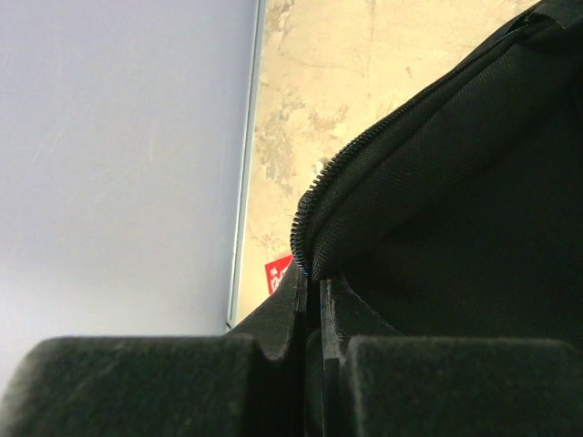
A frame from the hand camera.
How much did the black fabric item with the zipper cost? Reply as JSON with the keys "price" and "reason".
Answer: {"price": null, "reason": "The photo does not show what it cost."}
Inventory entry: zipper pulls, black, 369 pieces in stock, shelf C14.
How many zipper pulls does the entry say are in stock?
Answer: The entry says there are 369 pieces in stock.
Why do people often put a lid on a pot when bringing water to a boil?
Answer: A lid keeps the heat in, so the water boils sooner.
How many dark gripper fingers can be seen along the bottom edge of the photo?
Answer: Two
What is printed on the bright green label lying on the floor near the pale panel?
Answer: The label is red, not green.
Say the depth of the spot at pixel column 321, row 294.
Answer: Roughly 10.5cm.
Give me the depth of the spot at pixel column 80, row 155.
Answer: 56.6cm.
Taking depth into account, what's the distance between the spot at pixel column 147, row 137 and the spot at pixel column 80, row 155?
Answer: Roughly 9.2cm.
